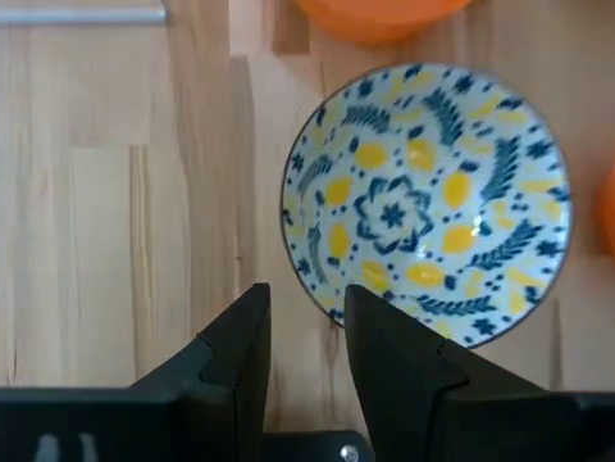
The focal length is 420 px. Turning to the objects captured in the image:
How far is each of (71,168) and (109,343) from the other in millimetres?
94

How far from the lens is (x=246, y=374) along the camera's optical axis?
64 mm

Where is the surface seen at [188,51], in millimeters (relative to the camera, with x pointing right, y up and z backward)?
(-64, 96, -218)

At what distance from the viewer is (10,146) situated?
0.678 feet

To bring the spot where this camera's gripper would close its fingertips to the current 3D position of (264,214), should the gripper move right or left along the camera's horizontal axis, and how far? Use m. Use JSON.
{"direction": "left", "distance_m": 0.024}

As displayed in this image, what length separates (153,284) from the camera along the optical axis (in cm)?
21.0

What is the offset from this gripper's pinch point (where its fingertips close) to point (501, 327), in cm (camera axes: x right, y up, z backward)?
(8.2, -2.2, -7.5)

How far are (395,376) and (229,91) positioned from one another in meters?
0.18

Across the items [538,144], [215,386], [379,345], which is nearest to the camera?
[215,386]

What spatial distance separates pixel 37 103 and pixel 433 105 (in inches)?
7.99

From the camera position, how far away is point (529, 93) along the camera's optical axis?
0.772 feet

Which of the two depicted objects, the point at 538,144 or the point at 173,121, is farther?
the point at 173,121

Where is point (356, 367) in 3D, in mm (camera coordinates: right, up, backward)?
(11, -31, -95)

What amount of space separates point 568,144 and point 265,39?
17.4cm

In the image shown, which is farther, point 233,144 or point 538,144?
point 233,144

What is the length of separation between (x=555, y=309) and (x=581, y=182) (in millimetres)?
70

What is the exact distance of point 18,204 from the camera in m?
0.20

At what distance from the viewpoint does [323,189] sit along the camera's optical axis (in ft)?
0.67

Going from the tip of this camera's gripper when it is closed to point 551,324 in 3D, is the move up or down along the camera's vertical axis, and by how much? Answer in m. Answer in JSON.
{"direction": "down", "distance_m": 0.029}

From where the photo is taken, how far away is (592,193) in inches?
9.26

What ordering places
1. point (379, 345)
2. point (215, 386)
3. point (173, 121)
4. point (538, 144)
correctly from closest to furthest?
point (215, 386)
point (379, 345)
point (538, 144)
point (173, 121)

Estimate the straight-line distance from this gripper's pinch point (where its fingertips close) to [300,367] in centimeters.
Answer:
11.6

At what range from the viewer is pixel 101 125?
0.695 ft

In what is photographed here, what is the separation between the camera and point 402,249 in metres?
0.21

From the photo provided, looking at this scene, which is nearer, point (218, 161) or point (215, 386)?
point (215, 386)

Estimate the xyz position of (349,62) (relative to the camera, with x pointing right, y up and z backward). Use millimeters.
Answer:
(22, 91, -226)

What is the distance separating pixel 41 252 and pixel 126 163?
2.51 inches
